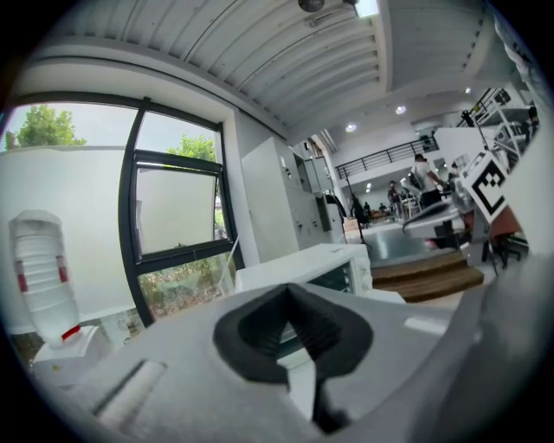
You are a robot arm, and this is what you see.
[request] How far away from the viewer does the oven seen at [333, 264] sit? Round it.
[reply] about 0.34 m
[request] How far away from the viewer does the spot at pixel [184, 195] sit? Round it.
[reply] about 1.05 m
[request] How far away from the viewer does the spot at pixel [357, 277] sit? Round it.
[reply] about 0.37 m
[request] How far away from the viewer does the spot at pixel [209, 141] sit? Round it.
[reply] about 1.29 m
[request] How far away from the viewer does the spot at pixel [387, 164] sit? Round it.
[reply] about 5.09 m
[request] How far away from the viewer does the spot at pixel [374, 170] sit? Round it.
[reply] about 5.51 m
